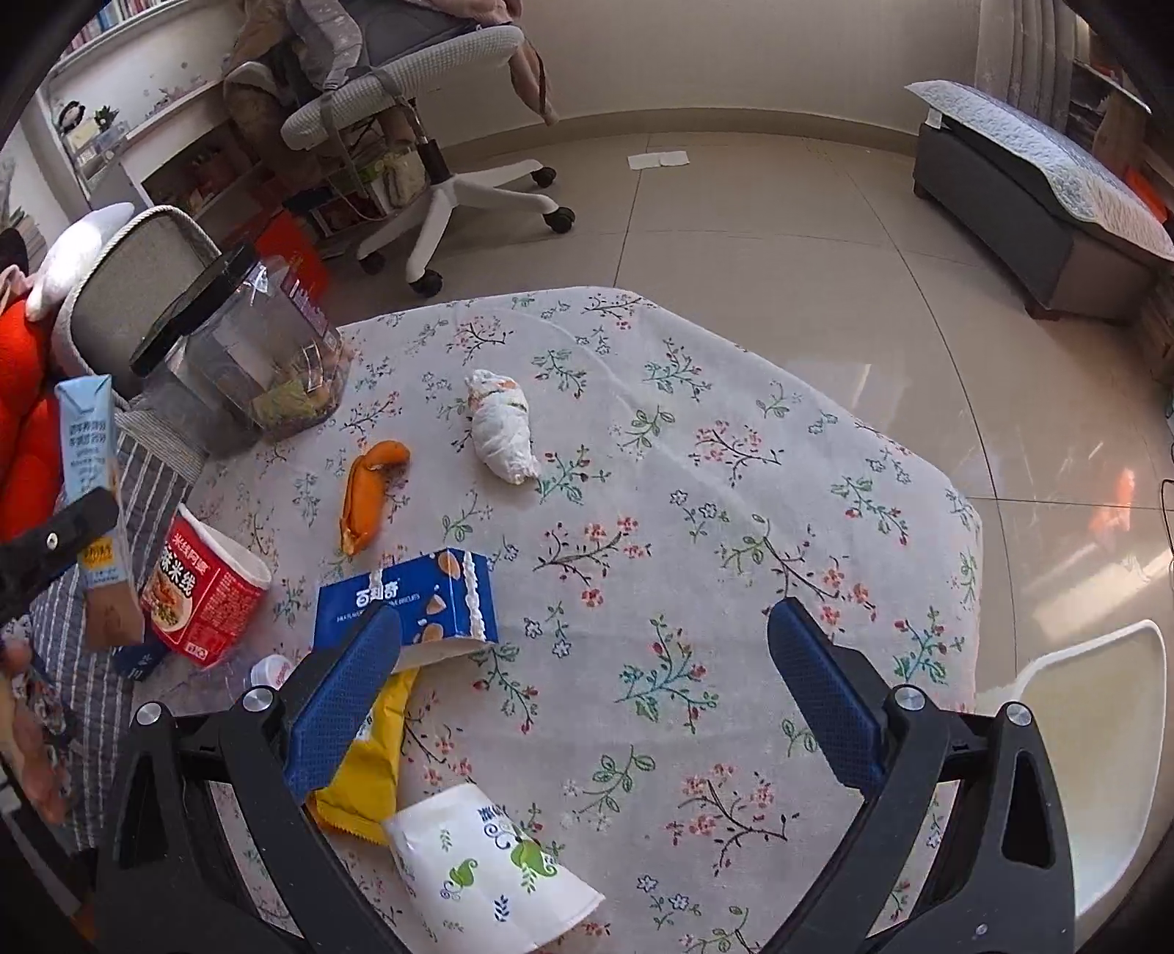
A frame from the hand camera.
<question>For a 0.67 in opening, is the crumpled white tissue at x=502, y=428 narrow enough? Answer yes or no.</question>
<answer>No.</answer>
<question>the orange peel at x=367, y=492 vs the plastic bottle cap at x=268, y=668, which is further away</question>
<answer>The orange peel.</answer>
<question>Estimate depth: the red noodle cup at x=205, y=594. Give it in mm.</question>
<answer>Approximately 206 mm.</answer>
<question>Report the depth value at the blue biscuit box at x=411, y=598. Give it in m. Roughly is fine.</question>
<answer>Approximately 0.21 m.</answer>
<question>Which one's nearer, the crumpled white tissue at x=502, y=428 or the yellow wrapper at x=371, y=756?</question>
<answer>The yellow wrapper.</answer>
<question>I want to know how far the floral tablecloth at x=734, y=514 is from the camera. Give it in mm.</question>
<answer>Approximately 227 mm.</answer>
